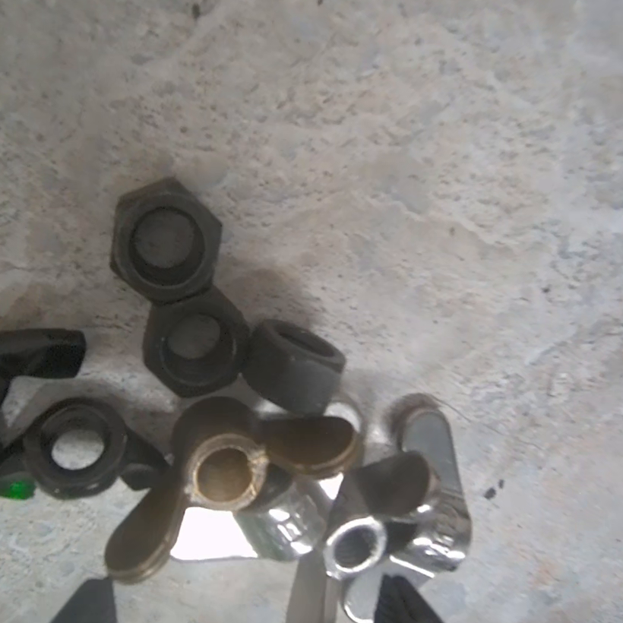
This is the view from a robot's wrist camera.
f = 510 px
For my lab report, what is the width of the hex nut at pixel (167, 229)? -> 2.0 cm
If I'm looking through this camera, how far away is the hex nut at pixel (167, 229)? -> 10.9 cm
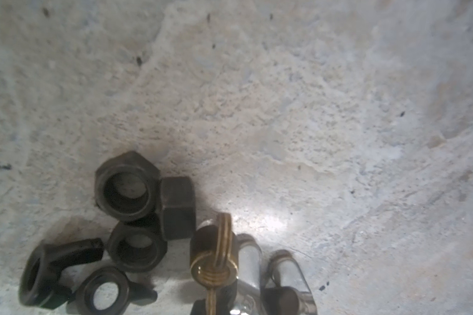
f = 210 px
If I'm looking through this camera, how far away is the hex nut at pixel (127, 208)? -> 7.7 cm
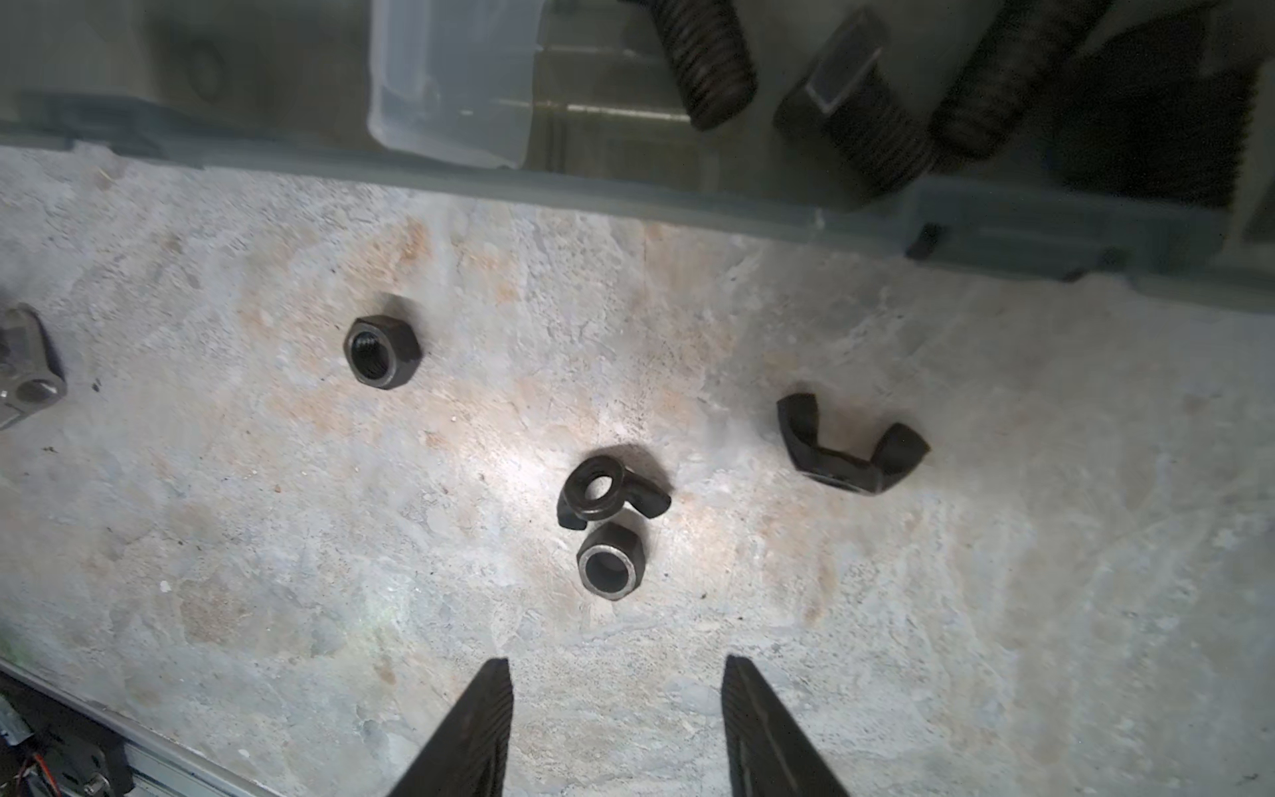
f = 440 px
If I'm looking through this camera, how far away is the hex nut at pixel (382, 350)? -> 15.2 cm
